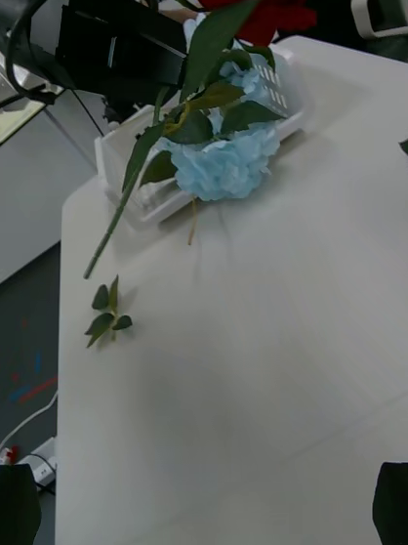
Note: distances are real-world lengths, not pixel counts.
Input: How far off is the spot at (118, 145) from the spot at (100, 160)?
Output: ~12.1 centimetres.
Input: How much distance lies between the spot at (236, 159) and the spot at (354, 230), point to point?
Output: ~20.2 centimetres.
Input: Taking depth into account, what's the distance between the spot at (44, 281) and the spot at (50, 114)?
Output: ~103.1 centimetres.
